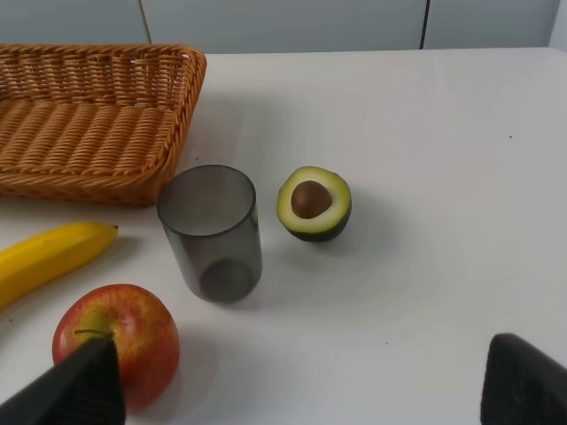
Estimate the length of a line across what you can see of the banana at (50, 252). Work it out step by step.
Real span ≈ 3.8 cm
Opposite edges: (40, 234), (62, 275)
Span in the image = √((62 − 40)² + (275 − 234)²) = 47 px
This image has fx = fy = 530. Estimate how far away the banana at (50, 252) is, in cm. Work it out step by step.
Depth = focal length × real span / span in the image = 530 × 3.8 / 47 = 42.9 cm
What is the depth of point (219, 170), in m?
0.392
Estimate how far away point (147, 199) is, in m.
0.496
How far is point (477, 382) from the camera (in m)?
0.375
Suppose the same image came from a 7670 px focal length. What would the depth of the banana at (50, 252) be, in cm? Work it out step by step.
Depth = focal length × real span / span in the image = 7670 × 3.8 / 47 = 620.1 cm
